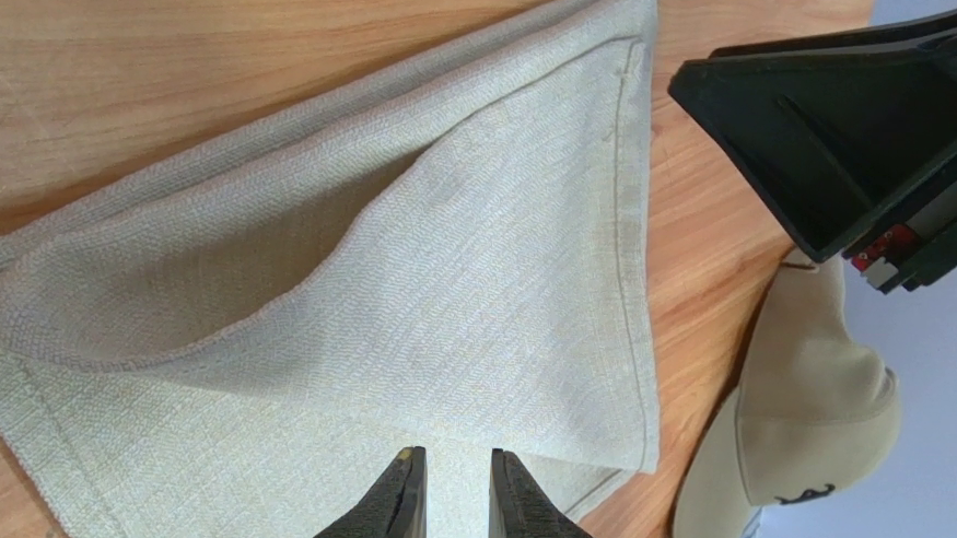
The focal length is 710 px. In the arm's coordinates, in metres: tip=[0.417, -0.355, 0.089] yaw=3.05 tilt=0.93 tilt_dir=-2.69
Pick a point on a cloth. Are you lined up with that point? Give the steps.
Cloth: at (346, 290)
Going straight down, the gripper lands at: (260, 370)
Gap right in the image ≈ 0.031 m
Gap up in the image ≈ 0.015 m
Image right, in the arm's axes = (cos(yaw), sin(yaw)) = (cos(3.05), sin(3.05)) = (-0.996, 0.091)
Image up, in the arm's axes = (-sin(yaw), cos(yaw)) = (-0.091, -0.996)
Move = gap right × image right + gap up × image up = 0.031 × (-0.996, 0.091) + 0.015 × (-0.091, -0.996) = (-0.032, -0.012) m
Goal = tip + move = (0.417, -0.355) + (-0.032, -0.012) = (0.385, -0.367) m
Length of the move = √((-0.032)² + (-0.012)²) = 0.034 m
Lined up (within 0.02 m)? 0.034 ≥ 0.02, so no
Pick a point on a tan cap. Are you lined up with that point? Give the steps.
Tan cap: at (803, 432)
Going straight down, the gripper lands at: (260, 370)
Gap right in the image ≈ 0.387 m
Gap up in the image ≈ -0.166 m
Image right, in the arm's axes = (cos(yaw), sin(yaw)) = (cos(3.05), sin(3.05)) = (-0.996, 0.091)
Image up, in the arm's axes = (-sin(yaw), cos(yaw)) = (-0.091, -0.996)
Move = gap right × image right + gap up × image up = 0.387 × (-0.996, 0.091) + (-0.166) × (-0.091, -0.996) = (-0.370, 0.201) m
Goal = tip + move = (0.417, -0.355) + (-0.370, 0.201) = (0.047, -0.154) m
Length of the move = √((-0.370)² + 0.201²) = 0.421 m
Lined up (within 0.02 m)? 0.421 ≥ 0.02, so no
